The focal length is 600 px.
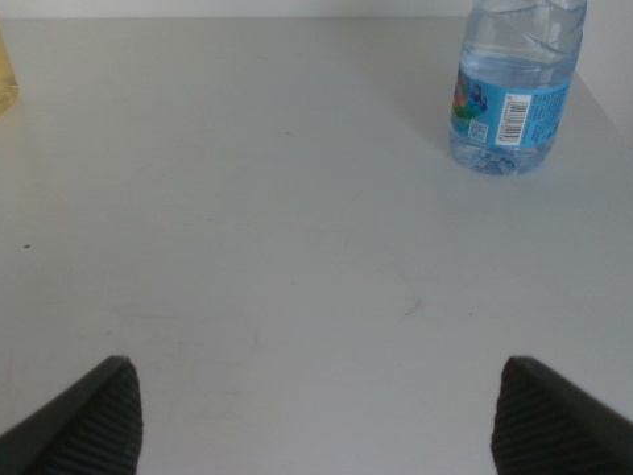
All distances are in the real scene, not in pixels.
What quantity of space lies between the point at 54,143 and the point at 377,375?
11.04 inches

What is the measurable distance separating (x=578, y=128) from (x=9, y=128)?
15.85 inches

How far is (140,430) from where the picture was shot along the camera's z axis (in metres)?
0.116

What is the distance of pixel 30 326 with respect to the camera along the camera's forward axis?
28.3 cm

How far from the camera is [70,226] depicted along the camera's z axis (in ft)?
1.115

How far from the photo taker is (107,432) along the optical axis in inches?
3.84

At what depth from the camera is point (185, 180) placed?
37.6 centimetres

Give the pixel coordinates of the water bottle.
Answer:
[514, 90]

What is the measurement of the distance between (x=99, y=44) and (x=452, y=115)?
13.23 inches

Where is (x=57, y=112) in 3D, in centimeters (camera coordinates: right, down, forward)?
(-19.3, -9.3, 43.7)

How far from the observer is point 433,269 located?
12.49 inches

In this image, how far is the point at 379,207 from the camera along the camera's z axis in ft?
1.175

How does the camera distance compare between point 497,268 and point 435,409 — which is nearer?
point 435,409

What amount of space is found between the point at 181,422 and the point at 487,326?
0.484 ft

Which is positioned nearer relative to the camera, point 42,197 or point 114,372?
point 114,372

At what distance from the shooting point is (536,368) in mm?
108

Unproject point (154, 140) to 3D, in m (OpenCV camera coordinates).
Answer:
(-0.112, -0.067, 0.411)

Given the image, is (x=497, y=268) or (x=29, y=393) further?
(x=497, y=268)
